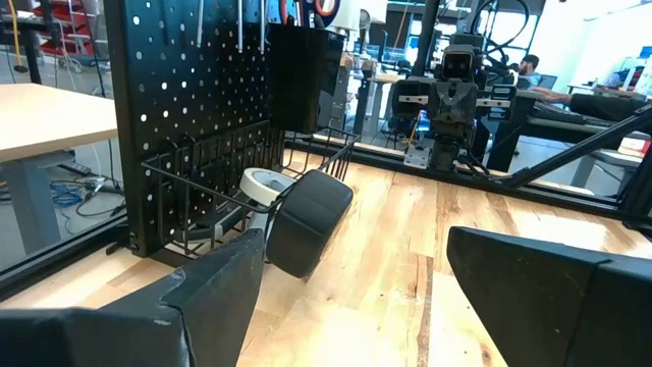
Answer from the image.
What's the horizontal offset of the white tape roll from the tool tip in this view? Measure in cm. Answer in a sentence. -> The horizontal offset in the image from the tool tip to the white tape roll is 9.4 centimetres to the left.
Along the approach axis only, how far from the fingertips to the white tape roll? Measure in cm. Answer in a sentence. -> Ignoring sideways offset, the white tape roll is ahead of the fingertips along the approach axis by 29.8 centimetres.
